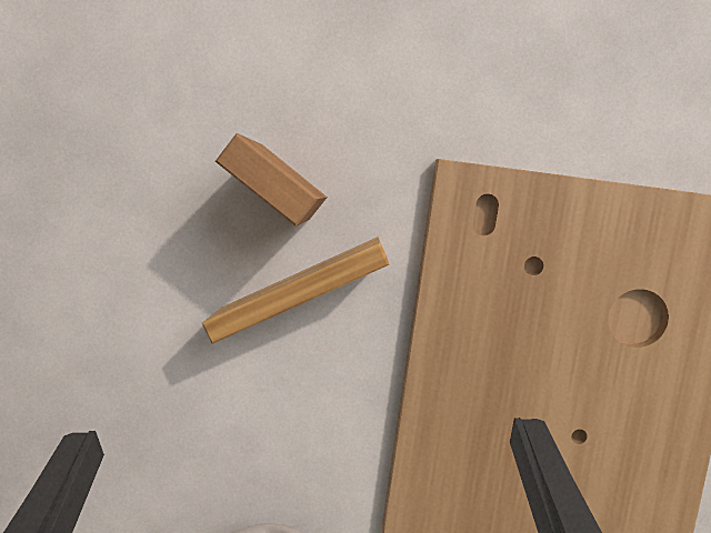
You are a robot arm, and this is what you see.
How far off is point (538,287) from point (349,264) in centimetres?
8.2 centimetres
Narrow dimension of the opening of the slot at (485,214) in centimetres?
0.9 centimetres
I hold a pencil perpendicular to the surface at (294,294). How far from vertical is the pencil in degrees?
0°
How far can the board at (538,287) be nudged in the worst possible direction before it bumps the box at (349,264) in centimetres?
1.5 centimetres
